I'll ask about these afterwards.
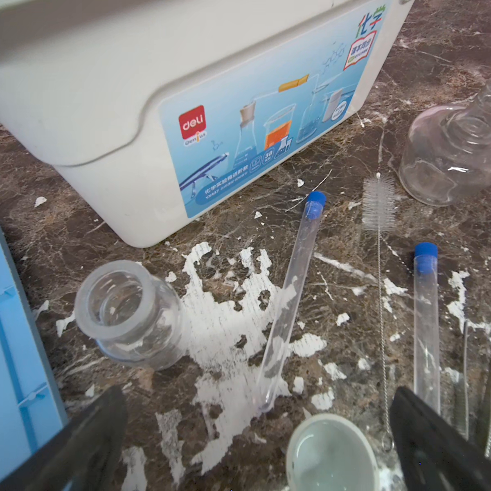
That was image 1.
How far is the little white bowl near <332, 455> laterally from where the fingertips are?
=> right 4.2 centimetres
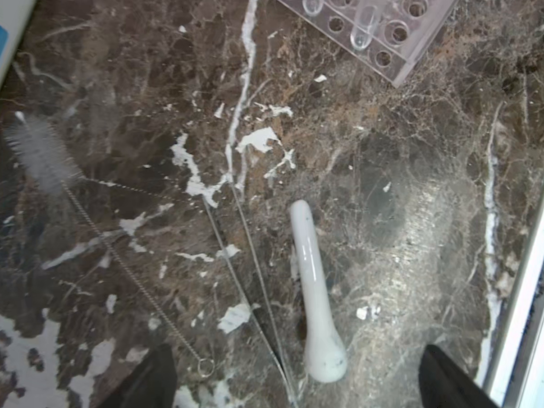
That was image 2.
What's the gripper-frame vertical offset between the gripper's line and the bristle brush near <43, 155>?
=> up 1.5 centimetres
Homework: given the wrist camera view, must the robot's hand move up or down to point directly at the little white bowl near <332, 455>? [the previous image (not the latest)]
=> down
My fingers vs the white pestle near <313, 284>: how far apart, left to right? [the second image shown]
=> right 1.3 centimetres
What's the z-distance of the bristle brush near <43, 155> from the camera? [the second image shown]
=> ~20.4 centimetres
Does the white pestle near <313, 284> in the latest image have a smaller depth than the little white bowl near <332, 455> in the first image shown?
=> nope
